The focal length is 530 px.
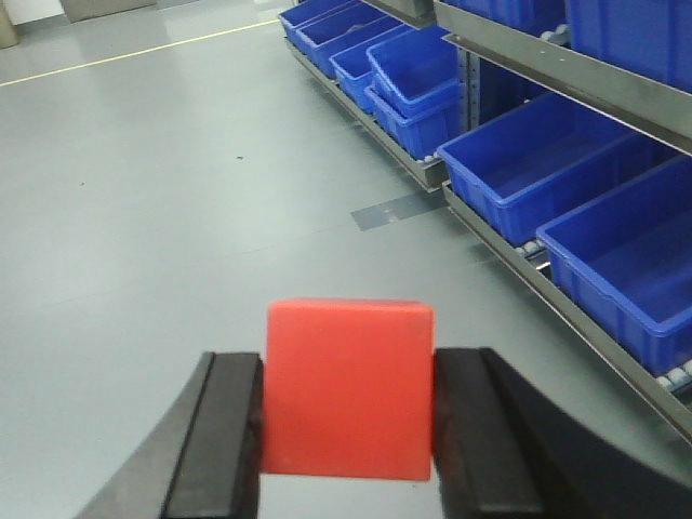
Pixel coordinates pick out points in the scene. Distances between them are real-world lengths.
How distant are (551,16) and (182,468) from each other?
1176mm

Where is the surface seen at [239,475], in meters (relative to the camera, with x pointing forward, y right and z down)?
(0.083, -0.016, 0.036)

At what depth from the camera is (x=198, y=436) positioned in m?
0.090

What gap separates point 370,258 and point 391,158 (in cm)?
63.4

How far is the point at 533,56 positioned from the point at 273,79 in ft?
7.454

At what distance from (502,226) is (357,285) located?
48.4 cm

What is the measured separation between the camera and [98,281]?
5.958 ft

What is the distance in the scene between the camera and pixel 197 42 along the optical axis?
392.6 centimetres

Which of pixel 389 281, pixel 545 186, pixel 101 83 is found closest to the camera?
pixel 545 186

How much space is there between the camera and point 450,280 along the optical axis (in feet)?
5.226

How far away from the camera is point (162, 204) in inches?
84.78

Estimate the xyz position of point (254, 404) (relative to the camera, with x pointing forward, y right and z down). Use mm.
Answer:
(102, -17, 31)

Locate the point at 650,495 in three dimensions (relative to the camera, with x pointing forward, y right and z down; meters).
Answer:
(0.069, 0.039, 0.032)

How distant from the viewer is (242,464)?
8.6cm

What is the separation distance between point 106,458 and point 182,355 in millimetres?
318

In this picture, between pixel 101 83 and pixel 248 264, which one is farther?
pixel 101 83

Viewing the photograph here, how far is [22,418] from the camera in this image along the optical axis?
55.28 inches

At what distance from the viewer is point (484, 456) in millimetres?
86

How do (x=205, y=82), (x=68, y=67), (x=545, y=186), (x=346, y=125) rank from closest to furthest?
(x=545, y=186) → (x=346, y=125) → (x=205, y=82) → (x=68, y=67)

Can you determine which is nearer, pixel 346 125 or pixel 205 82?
pixel 346 125

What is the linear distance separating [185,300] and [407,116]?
90.3 centimetres

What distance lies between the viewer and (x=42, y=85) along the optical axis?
3578mm

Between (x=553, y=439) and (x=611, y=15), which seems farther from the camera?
(x=611, y=15)
